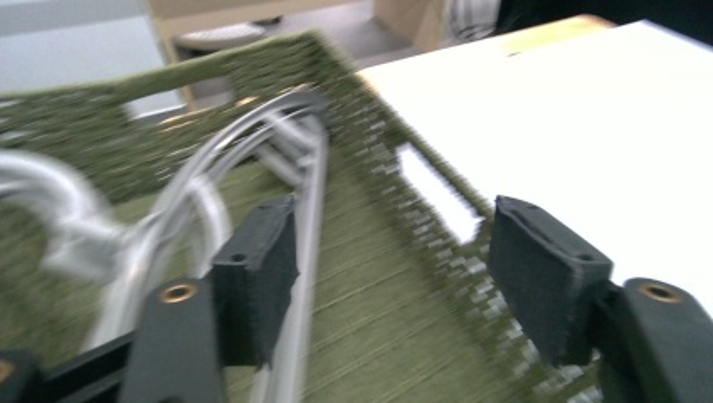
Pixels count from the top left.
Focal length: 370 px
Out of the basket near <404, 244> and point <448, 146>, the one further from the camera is point <448, 146>.
